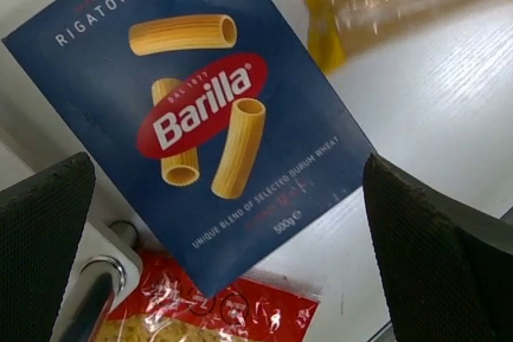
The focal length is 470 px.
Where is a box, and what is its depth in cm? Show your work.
Pixel: (166, 59)
Opposite edges: (104, 170), (291, 31)
Span in the image = √((291 − 104)² + (170 − 31)²) = 233 px
True span ≈ 13.6 cm
Distance = focal length × true span ÷ span in the image = 470 × 13.6 ÷ 233 = 27.4 cm
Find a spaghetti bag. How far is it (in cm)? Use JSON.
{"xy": [168, 337], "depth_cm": 32.8}
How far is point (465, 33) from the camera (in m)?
0.354
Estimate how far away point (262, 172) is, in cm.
27.4
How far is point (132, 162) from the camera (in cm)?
27.0
